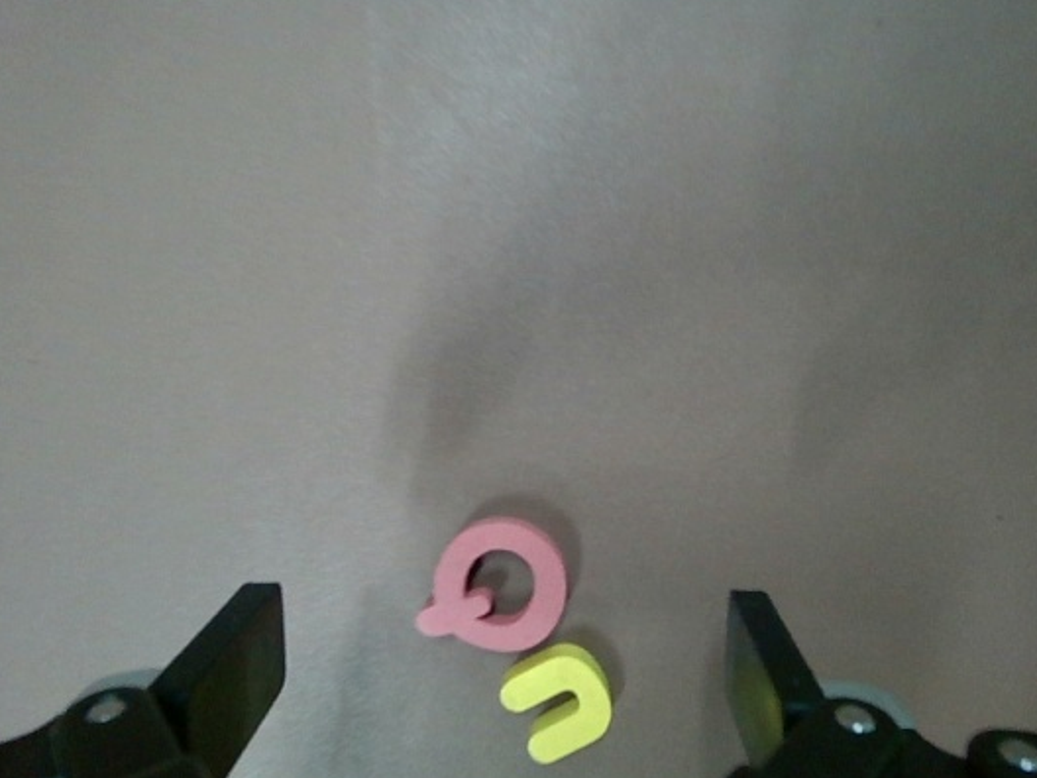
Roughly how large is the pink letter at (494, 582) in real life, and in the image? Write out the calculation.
Real span ≈ 3.2 cm
Edges: (436, 568), (565, 599)
Span in pixels = sqrt((565 - 436)^2 + (599 - 568)^2) = 133 px
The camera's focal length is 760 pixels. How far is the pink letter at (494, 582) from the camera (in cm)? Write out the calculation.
Depth = focal length * real span / span in pixels = 760 * 3.2 / 133 = 18.3 cm
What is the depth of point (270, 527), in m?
0.195
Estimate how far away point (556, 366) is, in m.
0.190
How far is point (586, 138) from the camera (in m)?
0.188
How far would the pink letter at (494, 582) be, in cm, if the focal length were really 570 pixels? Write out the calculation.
Depth = focal length * real span / span in pixels = 570 * 3.2 / 133 = 13.7 cm
